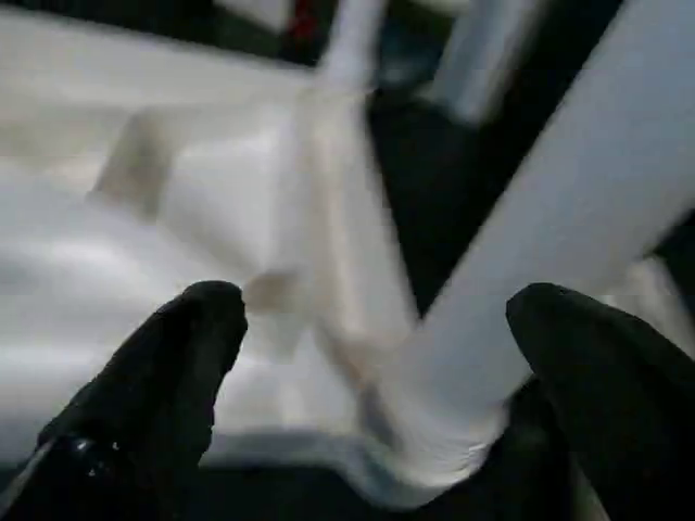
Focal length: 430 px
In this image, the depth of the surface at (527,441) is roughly 21.2 cm.
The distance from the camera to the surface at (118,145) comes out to 27.2 cm.
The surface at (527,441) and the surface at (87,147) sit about 30.5 cm from each other.
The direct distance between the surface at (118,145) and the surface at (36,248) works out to 10.0 cm.
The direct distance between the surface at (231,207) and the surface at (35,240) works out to 10.0 cm.
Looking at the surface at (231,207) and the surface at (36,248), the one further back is the surface at (231,207).
